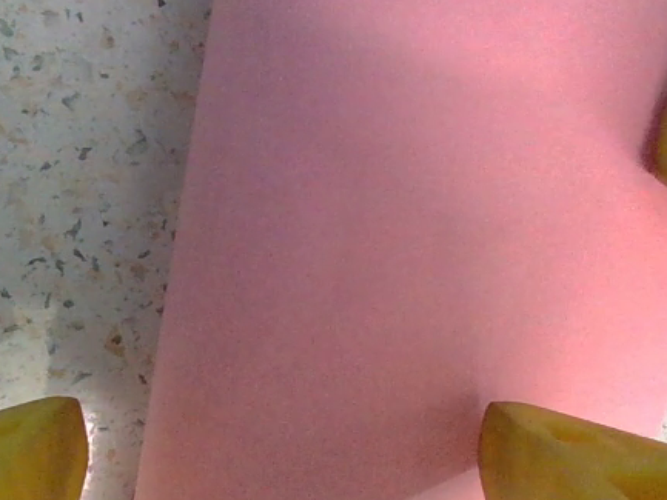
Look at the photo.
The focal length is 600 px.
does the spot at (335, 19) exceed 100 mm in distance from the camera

nope

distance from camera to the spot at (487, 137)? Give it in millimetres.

Close to 87 mm.

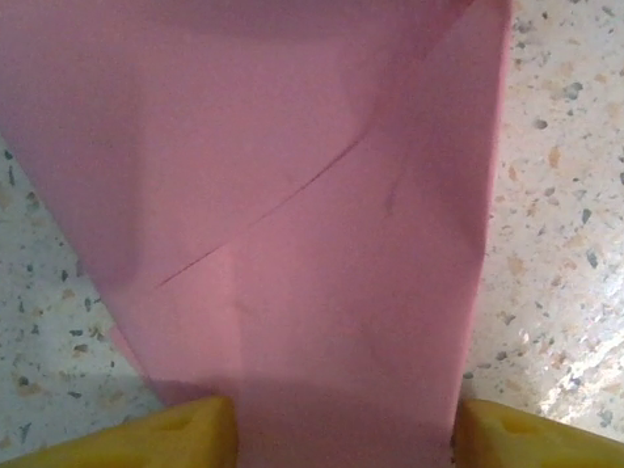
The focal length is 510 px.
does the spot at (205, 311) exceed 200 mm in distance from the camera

nope

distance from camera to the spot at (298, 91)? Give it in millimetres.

Close to 96 mm.

